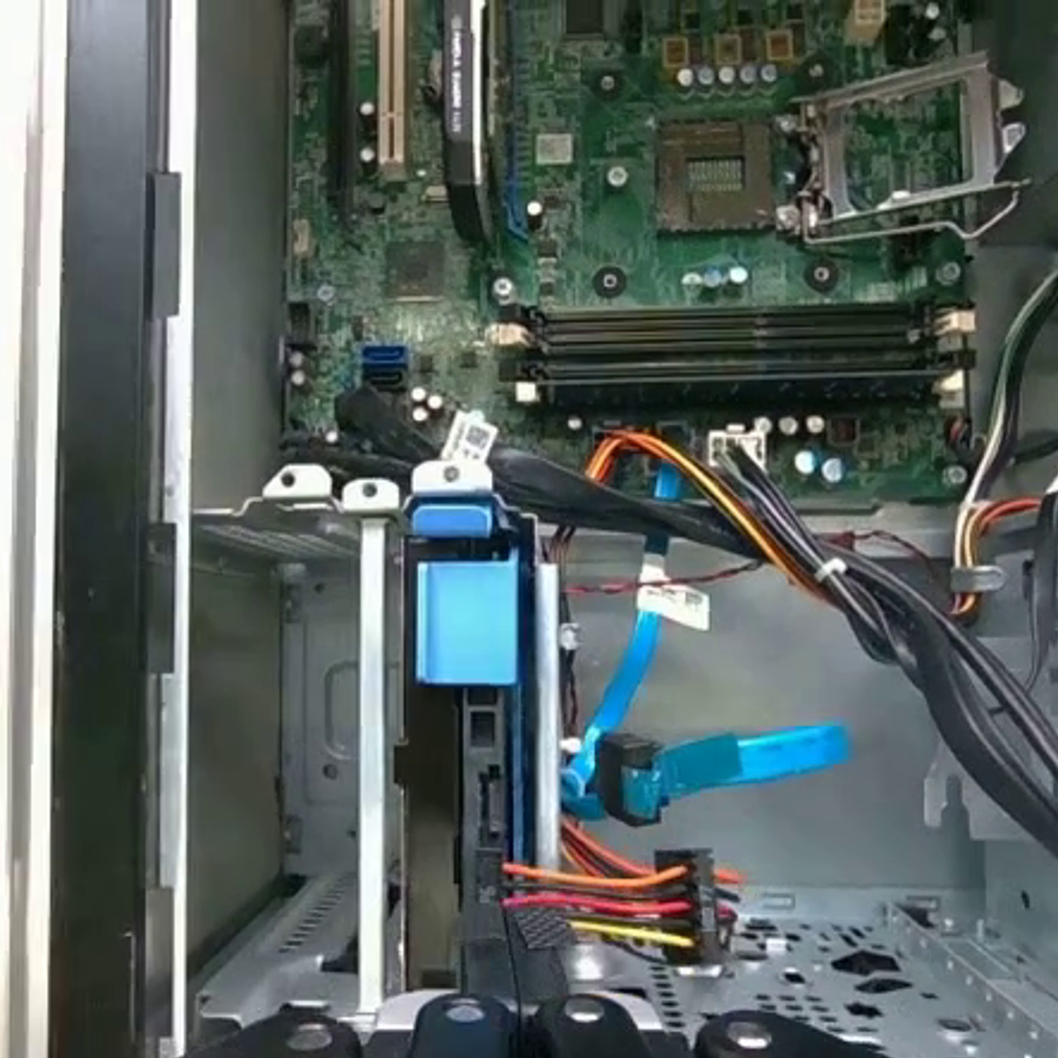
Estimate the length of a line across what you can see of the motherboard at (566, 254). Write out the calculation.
True size ≈ 24.1 cm
Opposite edges: (290, 254), (966, 254)
Size in pixels = 966 - 290 = 676 px
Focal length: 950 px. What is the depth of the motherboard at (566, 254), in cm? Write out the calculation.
Depth = focal length * true size / size in pixels = 950 * 24.1 / 676 = 33.9 cm
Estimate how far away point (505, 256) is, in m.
0.348
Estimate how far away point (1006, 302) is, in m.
0.336
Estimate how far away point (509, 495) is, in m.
0.281
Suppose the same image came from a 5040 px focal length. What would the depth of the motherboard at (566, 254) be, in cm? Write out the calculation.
Depth = focal length * true size / size in pixels = 5040 * 24.1 / 676 = 179.7 cm
